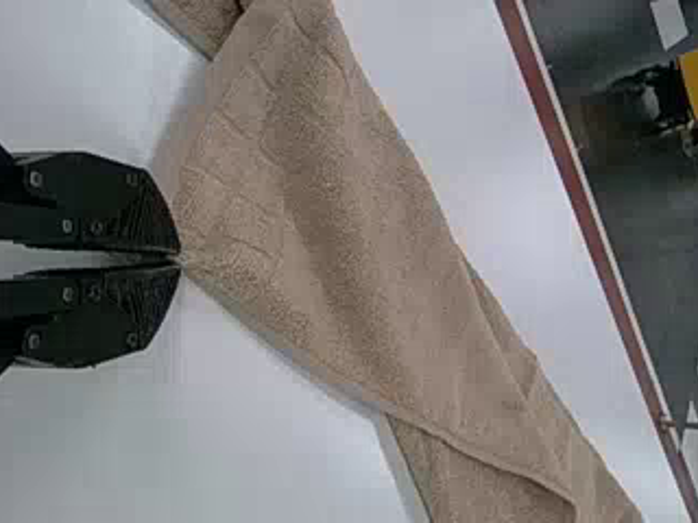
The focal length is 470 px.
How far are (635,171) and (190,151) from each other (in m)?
4.254

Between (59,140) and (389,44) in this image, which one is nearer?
(59,140)

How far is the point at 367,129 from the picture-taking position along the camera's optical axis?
289 mm

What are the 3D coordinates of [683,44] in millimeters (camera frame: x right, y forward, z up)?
(4386, 6238, 2848)

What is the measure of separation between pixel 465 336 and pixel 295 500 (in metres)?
0.152

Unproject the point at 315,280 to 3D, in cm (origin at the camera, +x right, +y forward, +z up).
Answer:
(-1.9, 26.8, -1.1)

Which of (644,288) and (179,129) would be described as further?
(644,288)

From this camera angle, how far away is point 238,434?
0.782 ft

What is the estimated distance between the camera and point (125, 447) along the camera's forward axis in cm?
20.3

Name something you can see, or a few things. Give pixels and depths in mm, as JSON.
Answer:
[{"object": "towel", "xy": [310, 219], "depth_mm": 266}]

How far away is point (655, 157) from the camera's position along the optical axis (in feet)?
13.864

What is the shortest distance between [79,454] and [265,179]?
156 millimetres

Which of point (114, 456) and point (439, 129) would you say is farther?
point (439, 129)

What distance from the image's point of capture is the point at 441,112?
1.259 feet

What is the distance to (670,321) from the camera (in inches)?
143.22

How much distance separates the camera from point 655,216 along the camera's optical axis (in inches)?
152.47

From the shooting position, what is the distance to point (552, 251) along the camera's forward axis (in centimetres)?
47.2

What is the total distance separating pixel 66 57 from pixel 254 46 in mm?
93
